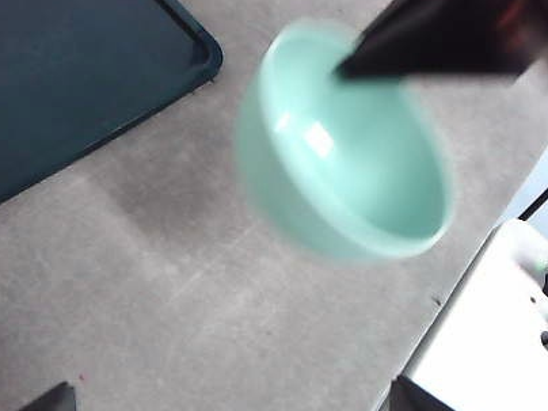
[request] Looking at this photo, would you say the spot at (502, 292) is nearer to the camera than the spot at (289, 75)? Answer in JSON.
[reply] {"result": false}
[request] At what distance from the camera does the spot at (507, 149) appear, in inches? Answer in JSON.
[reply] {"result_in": 25.0}
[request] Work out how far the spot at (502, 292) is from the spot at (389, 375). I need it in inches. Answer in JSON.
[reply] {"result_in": 5.9}
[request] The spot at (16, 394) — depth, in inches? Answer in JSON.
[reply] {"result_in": 12.2}
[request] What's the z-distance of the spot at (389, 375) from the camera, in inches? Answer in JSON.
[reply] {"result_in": 16.8}
